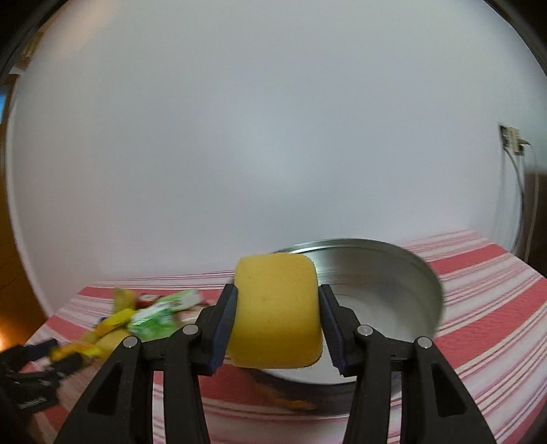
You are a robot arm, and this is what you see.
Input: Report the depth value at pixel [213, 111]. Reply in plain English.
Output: The camera is separated from pixel [213, 111] by 35.1cm.
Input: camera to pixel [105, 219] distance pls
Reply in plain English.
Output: The distance between the camera and pixel [105, 219] comes out to 45.8cm.
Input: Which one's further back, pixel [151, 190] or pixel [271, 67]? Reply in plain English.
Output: Out of pixel [151, 190] and pixel [271, 67], the one further from the camera is pixel [151, 190].
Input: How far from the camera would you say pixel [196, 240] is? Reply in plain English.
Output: From the viewpoint of this photo, pixel [196, 240] is 44.9cm away.
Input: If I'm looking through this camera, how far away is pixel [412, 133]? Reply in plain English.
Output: The range from the camera to pixel [412, 133] is 33.1cm.
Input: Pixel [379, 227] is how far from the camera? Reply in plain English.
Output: In this image, the depth of pixel [379, 227] is roughly 40.7cm.
